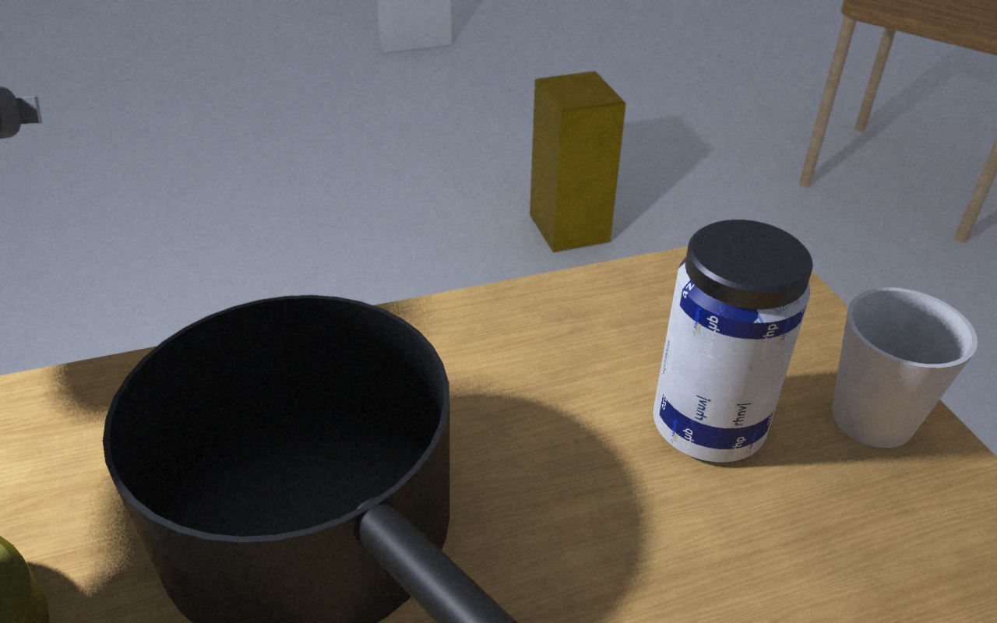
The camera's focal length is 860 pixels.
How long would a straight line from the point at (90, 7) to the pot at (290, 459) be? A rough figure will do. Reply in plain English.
approx 308 centimeters

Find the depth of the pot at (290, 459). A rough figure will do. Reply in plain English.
Estimated at 52 centimeters.

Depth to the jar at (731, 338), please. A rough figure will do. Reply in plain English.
Its depth is about 46 centimeters.

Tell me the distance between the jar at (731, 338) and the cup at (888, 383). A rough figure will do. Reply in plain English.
11 centimeters

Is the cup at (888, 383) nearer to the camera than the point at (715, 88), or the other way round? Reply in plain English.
The cup at (888, 383), by the look of it.

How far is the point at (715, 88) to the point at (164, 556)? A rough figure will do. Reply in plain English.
Straight line: 247 centimeters.

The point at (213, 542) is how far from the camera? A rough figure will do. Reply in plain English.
Its depth is about 37 centimeters.

